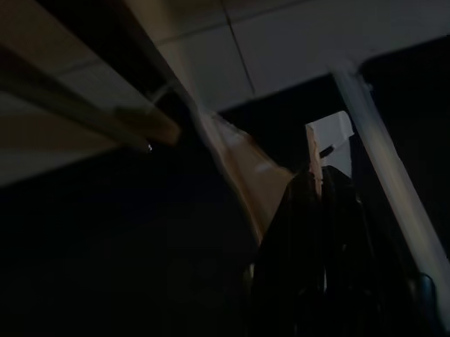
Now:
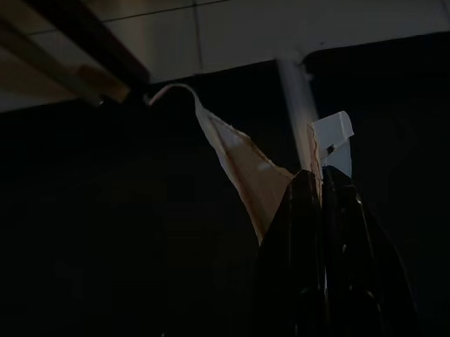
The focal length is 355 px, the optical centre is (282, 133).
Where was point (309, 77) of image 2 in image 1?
[369, 87]
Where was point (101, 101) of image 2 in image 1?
[149, 145]
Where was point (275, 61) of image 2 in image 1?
[331, 74]
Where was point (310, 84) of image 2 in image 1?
[371, 95]
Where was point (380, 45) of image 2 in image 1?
[430, 45]
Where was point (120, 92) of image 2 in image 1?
[168, 133]
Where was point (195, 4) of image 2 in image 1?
[229, 22]
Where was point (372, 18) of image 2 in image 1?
[417, 17]
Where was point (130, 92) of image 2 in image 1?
[181, 132]
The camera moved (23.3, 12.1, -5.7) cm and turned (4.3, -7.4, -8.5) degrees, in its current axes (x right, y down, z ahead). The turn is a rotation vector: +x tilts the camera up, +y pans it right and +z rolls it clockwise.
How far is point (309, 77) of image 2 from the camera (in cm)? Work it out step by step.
Same point in image 1: (369, 87)
Lens distortion: small
With the camera's turn undone = (369, 87) rotated by (-4.3, 7.4, 8.5) degrees = (423, 130)
Parallax in x = 423 - 309 = 114 px
Pixels from centre = 423 - 282 = 141 px
Depth = (focal length × move right - pixels from centre × move ahead) / parallax = (355 × 23.3 - 141 × (-5.7)) / 114 = (8271.5 - (-803.7)) / 114 = 9075.2 / 114 = 79.6 cm
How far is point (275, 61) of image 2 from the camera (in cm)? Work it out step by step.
Same point in image 1: (331, 74)
Lens distortion: small
With the camera's turn undone = (331, 74) rotated by (-4.3, 7.4, 8.5) degrees = (384, 111)
Parallax in x = 384 - 275 = 109 px
Pixels from centre = 384 - 282 = 102 px
Depth = (focal length × move right - pixels from centre × move ahead) / parallax = (355 × 23.3 - 102 × (-5.7)) / 109 = (8271.5 - (-581.4)) / 109 = 8852.9 / 109 = 81.2 cm
